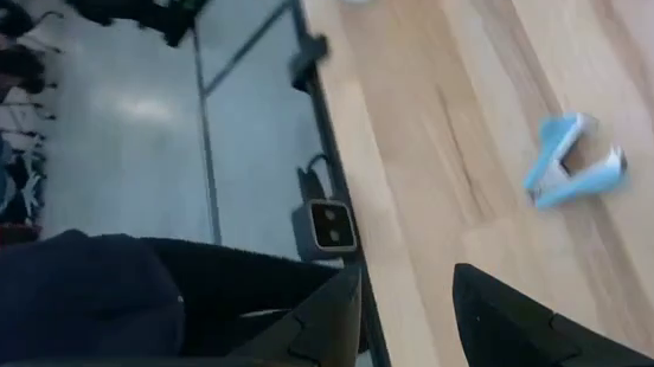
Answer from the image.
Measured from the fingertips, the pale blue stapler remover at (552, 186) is 15.4 centimeters away.
